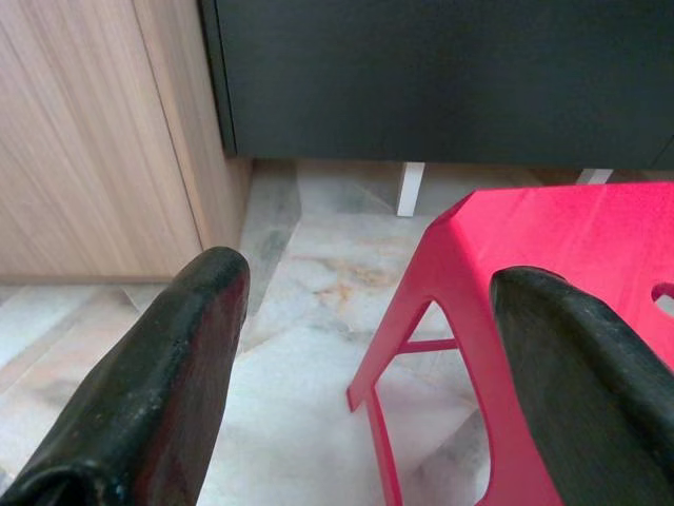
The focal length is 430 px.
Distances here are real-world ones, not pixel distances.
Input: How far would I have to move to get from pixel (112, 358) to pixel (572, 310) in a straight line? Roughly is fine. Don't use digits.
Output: seventy-four millimetres
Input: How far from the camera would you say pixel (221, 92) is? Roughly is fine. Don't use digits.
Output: six hundred fifty-five millimetres
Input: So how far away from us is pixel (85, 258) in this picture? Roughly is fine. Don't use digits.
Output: six hundred eighty-one millimetres
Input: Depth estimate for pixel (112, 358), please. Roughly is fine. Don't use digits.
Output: sixty-two millimetres
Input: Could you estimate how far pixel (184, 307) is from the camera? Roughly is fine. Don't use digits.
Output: seventy-two millimetres
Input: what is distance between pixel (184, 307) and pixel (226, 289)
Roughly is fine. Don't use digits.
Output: fourteen millimetres
